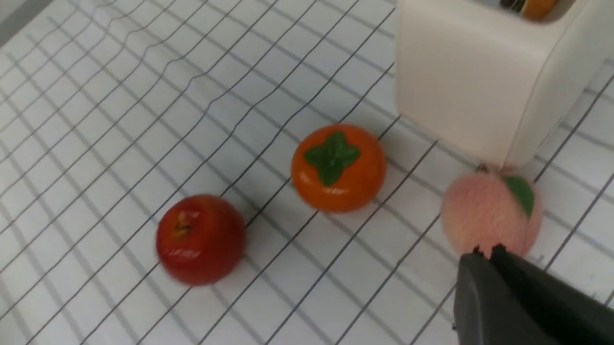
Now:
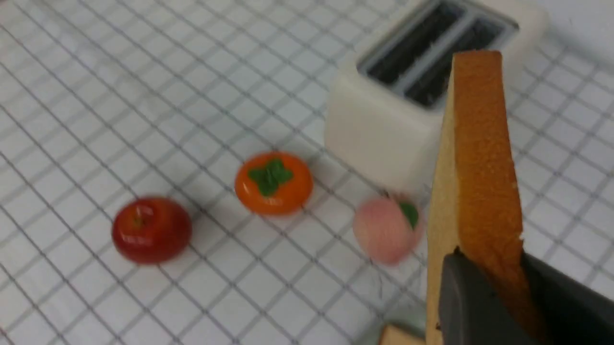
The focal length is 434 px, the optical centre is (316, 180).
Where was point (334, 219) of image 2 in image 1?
[415, 211]
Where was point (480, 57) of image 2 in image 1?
out of view
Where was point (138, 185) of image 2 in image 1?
[189, 184]
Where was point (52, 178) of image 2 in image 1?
[105, 184]
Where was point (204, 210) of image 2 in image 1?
[260, 210]
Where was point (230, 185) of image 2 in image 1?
[288, 175]
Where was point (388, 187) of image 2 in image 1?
[487, 158]
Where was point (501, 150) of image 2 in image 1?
moved
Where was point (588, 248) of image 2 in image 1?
out of view
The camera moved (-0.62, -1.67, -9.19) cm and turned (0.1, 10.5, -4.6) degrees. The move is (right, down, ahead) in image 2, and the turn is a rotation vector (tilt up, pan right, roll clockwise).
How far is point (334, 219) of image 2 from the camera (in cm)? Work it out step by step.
In image 1: (415, 211)
Lens distortion: small
Corrected for the turn = (415, 211) rotated by (-0.1, -10.5, 4.6) degrees = (331, 216)
Parallax in x = 331 - 334 = -3 px, too small to triangulate
Estimated depth ~ 52.3 cm
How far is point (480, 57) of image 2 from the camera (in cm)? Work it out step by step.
In image 1: out of view, so can't triangulate
Estimated depth ~ 14.0 cm
